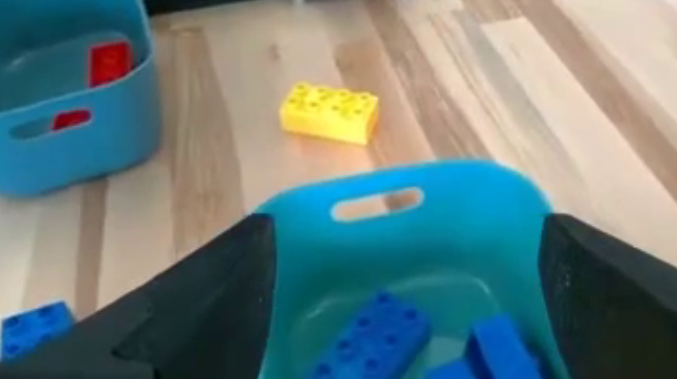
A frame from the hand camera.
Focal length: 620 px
> Scanning the photo from the right edge inward, does the blue block located at (353, 374) show up earlier than the blue brick located at (502, 362)?
no
> Imagine a barrier running down the right edge of the frame. Which would be nearer to it sideways, the blue brick located at (502, 362) or the blue block located at (353, 374)?
the blue brick
